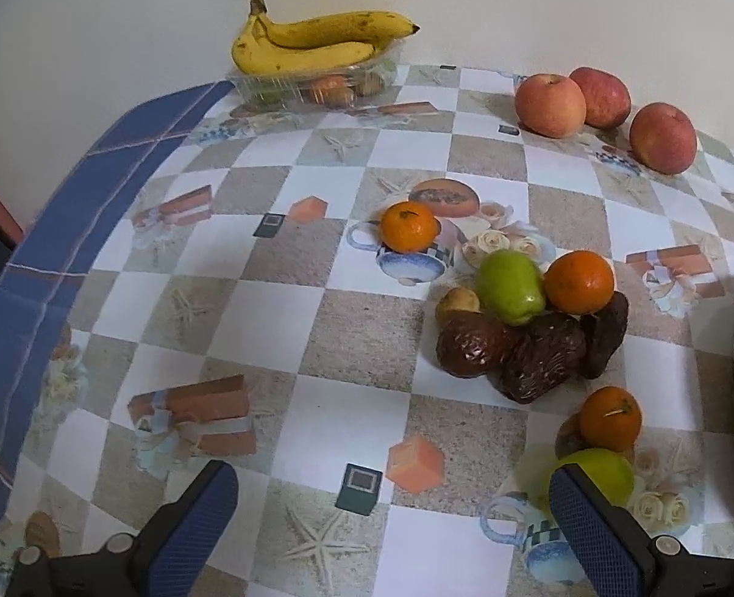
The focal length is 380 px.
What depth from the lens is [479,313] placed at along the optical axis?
19.7cm

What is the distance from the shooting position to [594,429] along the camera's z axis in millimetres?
158

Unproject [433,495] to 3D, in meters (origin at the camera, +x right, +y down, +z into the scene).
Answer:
(0.033, 0.100, 0.170)

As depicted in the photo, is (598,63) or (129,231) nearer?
(129,231)

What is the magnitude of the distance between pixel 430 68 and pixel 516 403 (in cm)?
44.3

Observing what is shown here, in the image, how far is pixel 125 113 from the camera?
548 mm

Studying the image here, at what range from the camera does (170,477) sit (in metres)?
0.19

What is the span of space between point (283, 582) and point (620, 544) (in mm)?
169

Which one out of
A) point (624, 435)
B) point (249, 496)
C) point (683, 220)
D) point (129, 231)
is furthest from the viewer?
point (129, 231)

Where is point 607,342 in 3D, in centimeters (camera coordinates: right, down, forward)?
(13.8, 2.1, 18.3)

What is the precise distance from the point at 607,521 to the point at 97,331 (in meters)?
0.35

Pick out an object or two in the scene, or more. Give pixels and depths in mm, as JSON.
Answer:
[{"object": "green fruit", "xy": [508, 285], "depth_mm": 198}, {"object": "checkered cloth", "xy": [292, 315], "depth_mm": 242}]

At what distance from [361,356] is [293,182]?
0.18m

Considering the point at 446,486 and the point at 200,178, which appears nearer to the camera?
the point at 446,486

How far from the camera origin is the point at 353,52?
34.4cm

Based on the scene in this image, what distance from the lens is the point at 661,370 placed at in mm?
189

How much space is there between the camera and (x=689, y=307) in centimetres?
20.9

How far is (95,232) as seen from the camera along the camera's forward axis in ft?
1.10
